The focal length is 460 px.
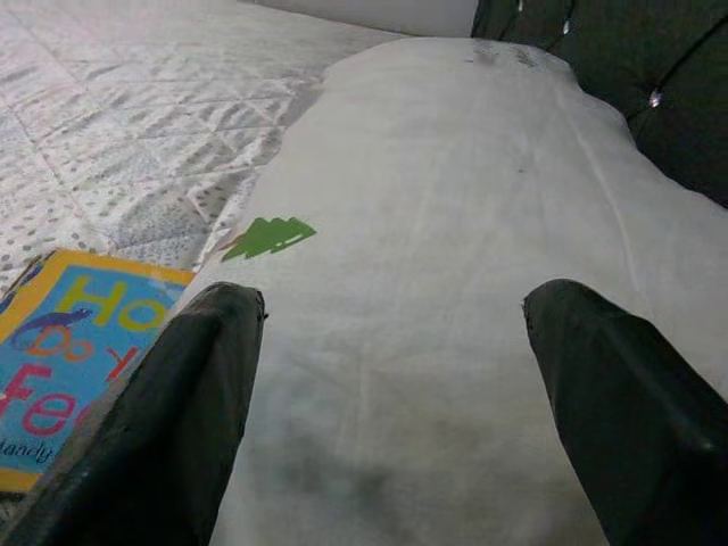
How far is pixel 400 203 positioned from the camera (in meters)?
0.228

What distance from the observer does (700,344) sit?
173 millimetres

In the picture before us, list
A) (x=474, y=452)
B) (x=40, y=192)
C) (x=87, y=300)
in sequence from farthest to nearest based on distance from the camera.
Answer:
(x=40, y=192) > (x=87, y=300) > (x=474, y=452)

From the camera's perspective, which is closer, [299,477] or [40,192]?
[299,477]

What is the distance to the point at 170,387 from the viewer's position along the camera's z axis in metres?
0.062

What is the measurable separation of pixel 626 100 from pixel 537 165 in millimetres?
273

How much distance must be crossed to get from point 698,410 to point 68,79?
784 millimetres

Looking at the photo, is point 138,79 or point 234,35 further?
point 234,35

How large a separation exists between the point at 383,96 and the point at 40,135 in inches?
15.92

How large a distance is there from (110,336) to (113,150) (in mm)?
281

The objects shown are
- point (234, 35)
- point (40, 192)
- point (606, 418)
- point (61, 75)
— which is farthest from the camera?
point (234, 35)

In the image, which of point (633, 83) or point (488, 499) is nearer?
point (488, 499)

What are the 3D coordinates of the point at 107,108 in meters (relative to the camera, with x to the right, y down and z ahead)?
(-0.326, -0.204, 0.583)

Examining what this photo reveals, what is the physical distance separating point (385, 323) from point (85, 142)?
18.74 inches

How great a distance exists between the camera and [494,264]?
19.7cm

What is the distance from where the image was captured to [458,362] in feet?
0.589

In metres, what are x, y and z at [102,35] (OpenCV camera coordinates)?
(-0.459, -0.410, 0.807)

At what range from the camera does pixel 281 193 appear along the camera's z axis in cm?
26.6

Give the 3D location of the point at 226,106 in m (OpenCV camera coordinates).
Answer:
(-0.197, -0.233, 0.657)

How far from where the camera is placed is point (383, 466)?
0.608 ft

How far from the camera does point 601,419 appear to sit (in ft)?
0.249

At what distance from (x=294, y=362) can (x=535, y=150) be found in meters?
0.174

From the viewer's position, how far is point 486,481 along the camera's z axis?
17.5 cm
